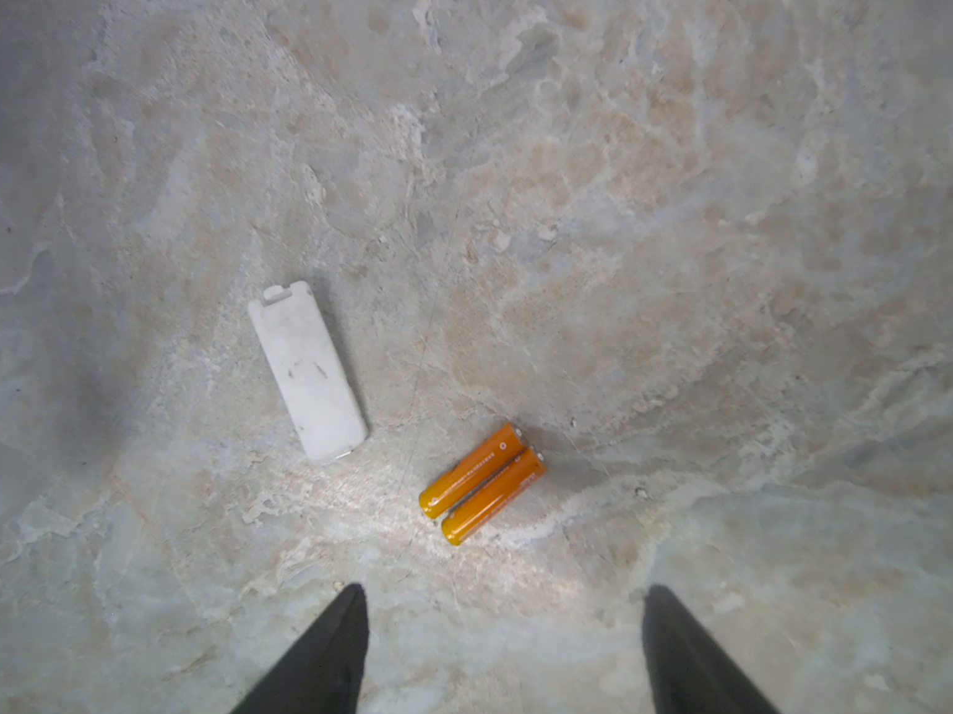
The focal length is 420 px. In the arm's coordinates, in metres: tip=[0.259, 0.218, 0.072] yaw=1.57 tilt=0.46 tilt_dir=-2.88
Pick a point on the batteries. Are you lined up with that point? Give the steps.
Batteries: pixel (483, 481)
Spot straight below the gripper: (521, 512)
Offset right in the picture ≈ -0.013 m
Offset up in the picture ≈ 0.012 m
Picture right, in the arm's axes = (cos(yaw), sin(yaw)) = (cos(1.57), sin(1.57)) = (0.001, 1.000)
Picture up, in the arm's axes = (-sin(yaw), cos(yaw)) = (-1.000, 0.001)
Move = offset right × picture right + offset up × picture up = -0.013 × (0.001, 1.000) + 0.012 × (-1.000, 0.001) = (-0.012, -0.013) m
Target = tip + move = (0.259, 0.218) + (-0.012, -0.013) = (0.247, 0.205) m
Distance to move = √((-0.012)² + (-0.013)²) = 0.018 m
Lined up (within 0.02 m)? 0.018 < 0.02, so yes
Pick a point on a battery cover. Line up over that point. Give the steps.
Battery cover: pixel (307, 373)
Spot straight below the gripper: (521, 512)
Offset right in the picture ≈ -0.078 m
Offset up in the picture ≈ 0.048 m
Picture right, in the arm's axes = (cos(yaw), sin(yaw)) = (cos(1.57), sin(1.57)) = (0.001, 1.000)
Picture up, in the arm's axes = (-sin(yaw), cos(yaw)) = (-1.000, 0.001)
Move = offset right × picture right + offset up × picture up = -0.078 × (0.001, 1.000) + 0.048 × (-1.000, 0.001) = (-0.048, -0.078) m
Target = tip + move = (0.259, 0.218) + (-0.048, -0.078) = (0.211, 0.140) m
Distance to move = √((-0.048)² + (-0.078)²) = 0.092 m
Lined up before the move (within 0.02 m)? 0.092 ≥ 0.02, so no
